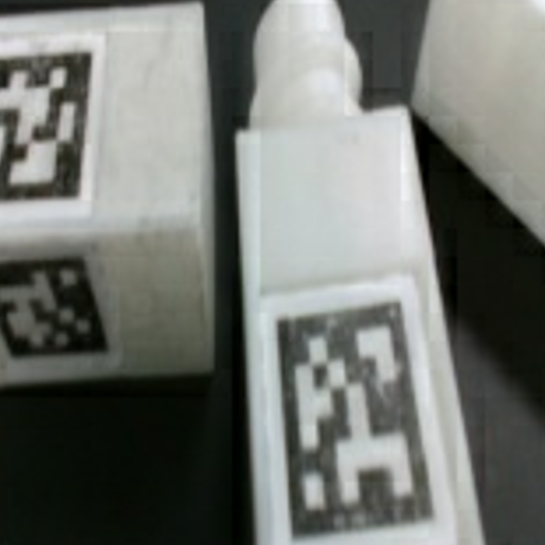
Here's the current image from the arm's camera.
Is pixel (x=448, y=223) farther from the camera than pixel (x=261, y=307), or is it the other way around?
pixel (x=448, y=223)
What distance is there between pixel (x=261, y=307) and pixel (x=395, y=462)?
2.4 centimeters
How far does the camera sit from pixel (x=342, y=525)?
7.6 centimeters
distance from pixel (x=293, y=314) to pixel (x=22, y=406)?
6.4 centimeters
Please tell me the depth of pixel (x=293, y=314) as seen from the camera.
8.7 centimeters
